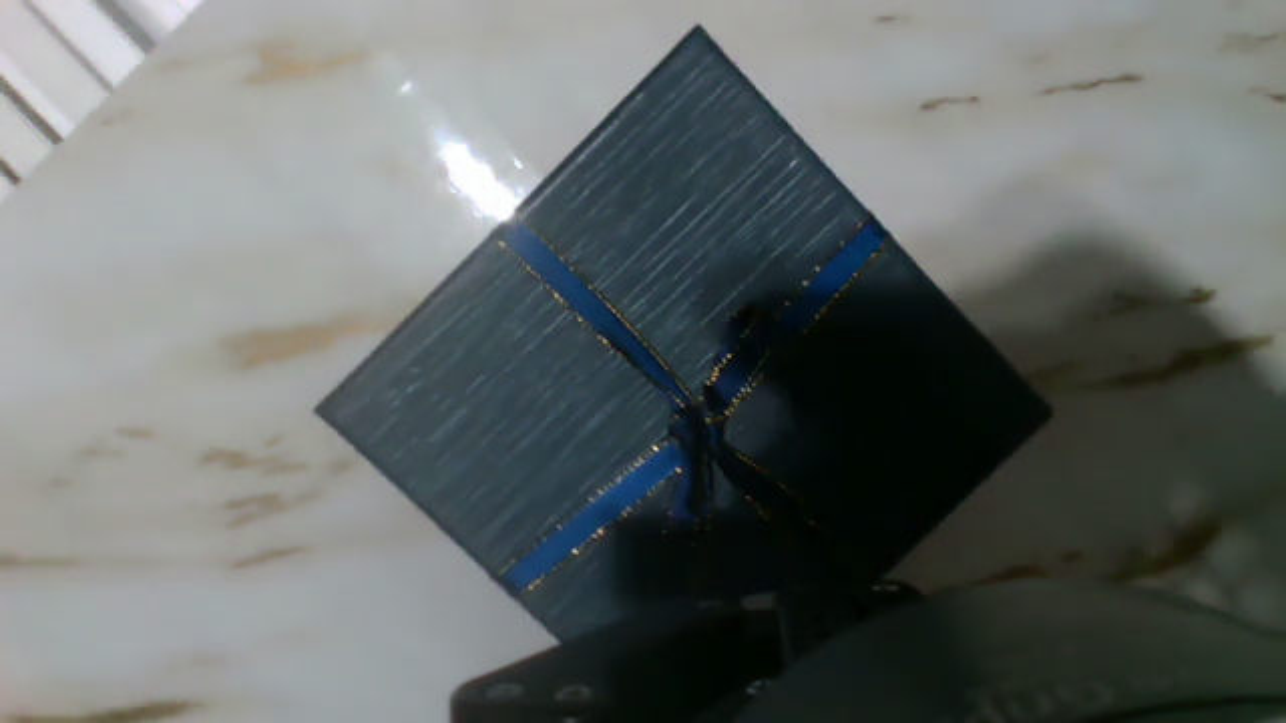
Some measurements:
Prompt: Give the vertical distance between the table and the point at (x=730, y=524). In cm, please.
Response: 7.5 centimeters

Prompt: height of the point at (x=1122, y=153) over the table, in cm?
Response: 0.0 centimeters

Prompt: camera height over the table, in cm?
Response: 33.0 centimeters

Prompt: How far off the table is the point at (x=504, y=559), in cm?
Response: 7.5 centimeters

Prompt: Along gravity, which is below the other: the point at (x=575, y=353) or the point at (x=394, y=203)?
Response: the point at (x=394, y=203)

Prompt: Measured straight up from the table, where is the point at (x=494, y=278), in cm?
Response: 7.6 centimeters

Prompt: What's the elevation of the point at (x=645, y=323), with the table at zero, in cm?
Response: 7.5 centimeters

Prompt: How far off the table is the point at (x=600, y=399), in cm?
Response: 7.4 centimeters

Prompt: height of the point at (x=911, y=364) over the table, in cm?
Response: 7.5 centimeters

